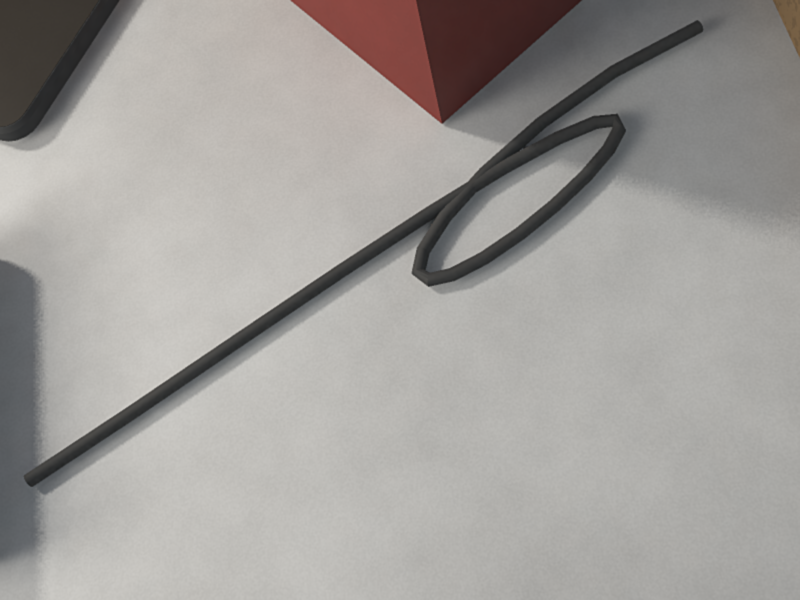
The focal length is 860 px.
From where this photo was taken, how far away is the spot at pixel (216, 86)?
=> 12.4in
From where this photo was taken, how far away is the spot at pixel (455, 104)?
=> 11.3in
From where this photo was taken, how far away is the spot at pixel (365, 513)?
=> 9.6in
From where this photo was taken, how far away is the spot at pixel (95, 146)?
=> 12.3in
From where this photo was taken, how far away is the spot at pixel (142, 374)?
=> 10.8in
From where this photo was taken, how far away is the spot at pixel (143, 401)?
=> 10.4in
Where along the depth axis is the spot at pixel (603, 126), counting from the camera?
=> 10.9in
how far apart the spot at pixel (216, 86) and the spot at pixel (95, 146)
=> 1.9in
